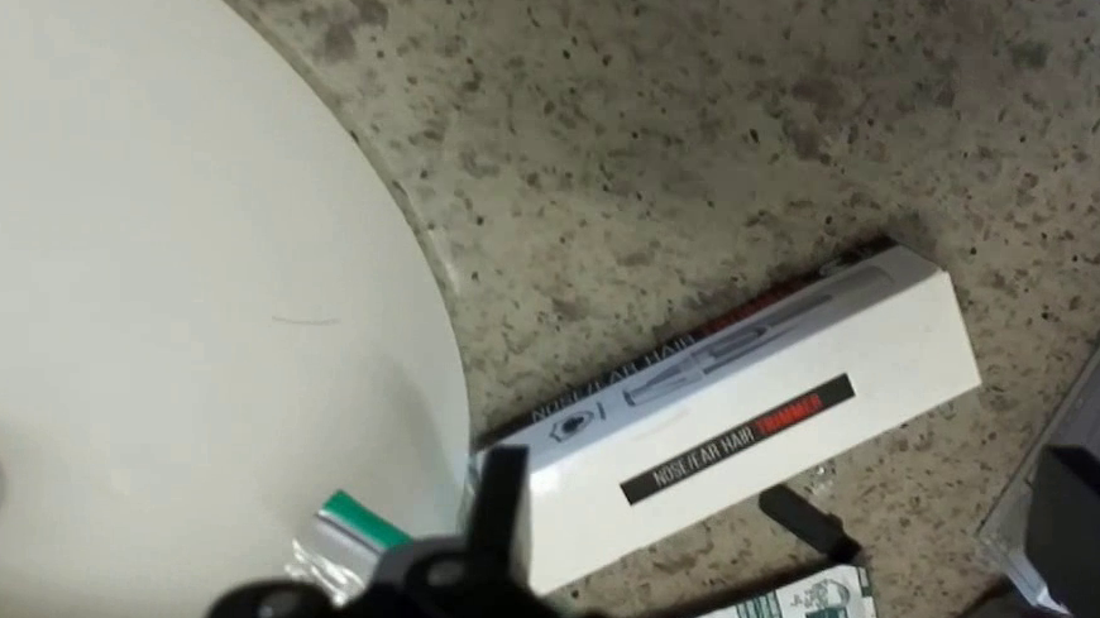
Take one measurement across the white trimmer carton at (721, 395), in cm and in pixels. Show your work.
Physical span ≈ 5.3 cm
Edge pixels: (692, 336), (767, 487)
Span in the image = √((767 − 692)² + (487 − 336)²) = 169 px
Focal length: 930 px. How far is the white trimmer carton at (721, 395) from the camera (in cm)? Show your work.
Depth = focal length × physical span / span in the image = 930 × 5.3 / 169 = 29.2 cm
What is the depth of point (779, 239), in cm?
30.5
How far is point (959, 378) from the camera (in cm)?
28.8
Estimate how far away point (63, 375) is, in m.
0.288
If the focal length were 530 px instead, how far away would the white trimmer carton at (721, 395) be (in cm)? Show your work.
Depth = focal length × physical span / span in the image = 530 × 5.3 / 169 = 16.6 cm
